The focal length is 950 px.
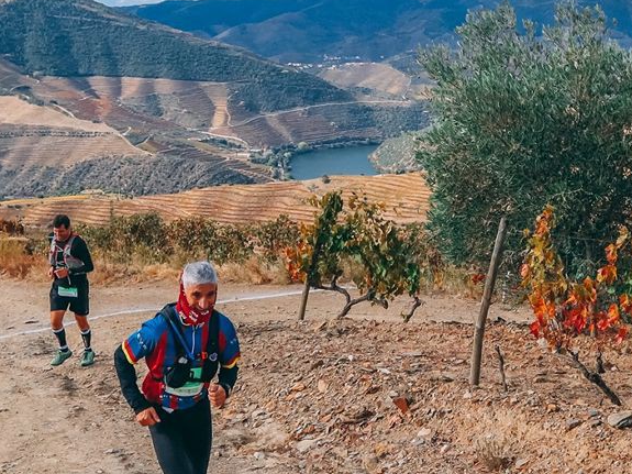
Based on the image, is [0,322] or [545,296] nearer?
[545,296]

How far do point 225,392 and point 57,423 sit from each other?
4.24 metres

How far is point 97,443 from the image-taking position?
8.93 meters

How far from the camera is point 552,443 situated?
7821mm

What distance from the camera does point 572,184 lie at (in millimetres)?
14692

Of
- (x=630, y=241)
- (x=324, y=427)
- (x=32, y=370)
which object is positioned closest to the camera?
(x=324, y=427)

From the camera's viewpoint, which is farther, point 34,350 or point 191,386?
point 34,350

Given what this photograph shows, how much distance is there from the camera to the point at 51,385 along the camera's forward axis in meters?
11.0

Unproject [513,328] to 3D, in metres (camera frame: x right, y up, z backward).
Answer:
(2.80, -1.30, -13.68)

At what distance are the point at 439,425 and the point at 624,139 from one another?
774cm

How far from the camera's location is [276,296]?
1755cm

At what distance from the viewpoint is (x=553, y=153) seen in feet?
48.8

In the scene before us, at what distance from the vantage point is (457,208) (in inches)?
632

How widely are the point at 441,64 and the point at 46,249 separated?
10487 millimetres

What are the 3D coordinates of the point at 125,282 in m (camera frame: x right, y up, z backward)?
(-3.84, -0.91, -18.93)

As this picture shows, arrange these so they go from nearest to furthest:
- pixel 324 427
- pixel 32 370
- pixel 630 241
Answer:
pixel 324 427 → pixel 32 370 → pixel 630 241

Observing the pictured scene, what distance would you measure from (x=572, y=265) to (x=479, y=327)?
629 cm

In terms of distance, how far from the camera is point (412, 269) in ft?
46.4

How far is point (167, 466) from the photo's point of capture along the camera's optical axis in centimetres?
604

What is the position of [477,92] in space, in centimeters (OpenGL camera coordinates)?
(254, 227, -1534)

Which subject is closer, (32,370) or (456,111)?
(32,370)

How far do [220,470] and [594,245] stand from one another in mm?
8519

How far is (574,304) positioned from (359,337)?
384cm
